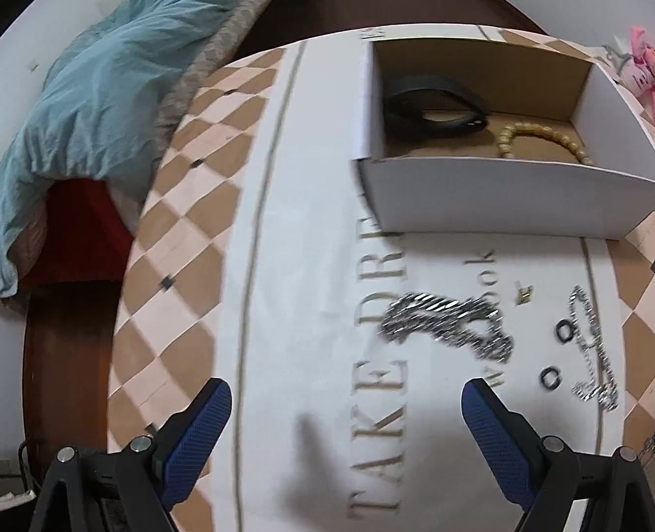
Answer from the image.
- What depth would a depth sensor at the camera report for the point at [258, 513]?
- That's 14.0 cm.
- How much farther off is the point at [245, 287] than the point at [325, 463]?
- It's 5.5 cm deeper.
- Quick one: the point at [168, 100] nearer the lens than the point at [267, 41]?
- yes
